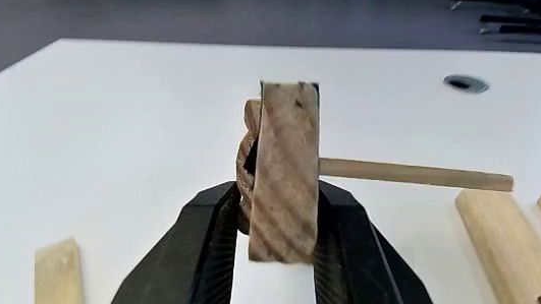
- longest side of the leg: 5 cm
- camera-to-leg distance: 8 cm
